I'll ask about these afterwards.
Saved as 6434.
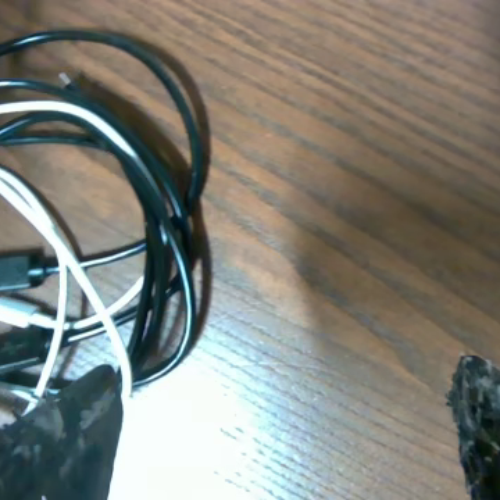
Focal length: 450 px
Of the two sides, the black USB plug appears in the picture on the left.
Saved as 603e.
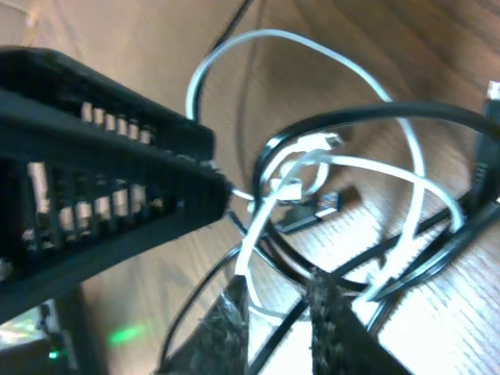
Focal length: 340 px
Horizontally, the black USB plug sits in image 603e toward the right.
